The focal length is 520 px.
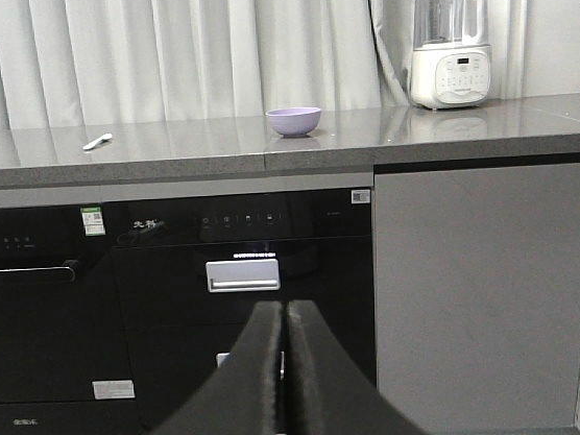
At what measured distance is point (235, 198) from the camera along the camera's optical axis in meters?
1.12

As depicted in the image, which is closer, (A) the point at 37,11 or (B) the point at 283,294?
(B) the point at 283,294

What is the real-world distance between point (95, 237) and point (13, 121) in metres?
0.83

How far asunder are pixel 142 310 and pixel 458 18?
1140 mm

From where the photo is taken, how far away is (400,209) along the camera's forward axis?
111.0 cm

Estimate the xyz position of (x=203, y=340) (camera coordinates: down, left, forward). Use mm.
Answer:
(292, 204, 1238)

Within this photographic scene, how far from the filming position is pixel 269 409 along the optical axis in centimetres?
7.5

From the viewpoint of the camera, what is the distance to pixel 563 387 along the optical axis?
124.1cm

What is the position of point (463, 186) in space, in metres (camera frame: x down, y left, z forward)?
(-0.065, -0.361, 1.085)

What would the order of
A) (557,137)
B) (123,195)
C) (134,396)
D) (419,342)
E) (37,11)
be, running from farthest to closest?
(37,11) → (134,396) → (419,342) → (123,195) → (557,137)

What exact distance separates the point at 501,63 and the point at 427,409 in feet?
3.37

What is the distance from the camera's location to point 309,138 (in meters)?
1.20

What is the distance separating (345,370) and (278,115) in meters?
1.13

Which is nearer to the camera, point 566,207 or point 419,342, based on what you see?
point 566,207

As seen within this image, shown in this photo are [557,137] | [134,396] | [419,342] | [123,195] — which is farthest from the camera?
[134,396]

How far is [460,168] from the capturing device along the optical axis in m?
1.07

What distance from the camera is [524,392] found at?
1251 millimetres

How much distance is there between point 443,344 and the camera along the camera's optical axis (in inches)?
47.88

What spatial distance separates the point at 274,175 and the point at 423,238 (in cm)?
34.9

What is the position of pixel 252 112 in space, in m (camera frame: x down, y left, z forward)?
(-0.342, 0.120, 1.676)

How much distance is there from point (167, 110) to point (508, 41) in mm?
1074

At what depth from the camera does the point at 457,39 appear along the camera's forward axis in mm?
1454

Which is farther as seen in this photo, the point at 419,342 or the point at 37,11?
the point at 37,11
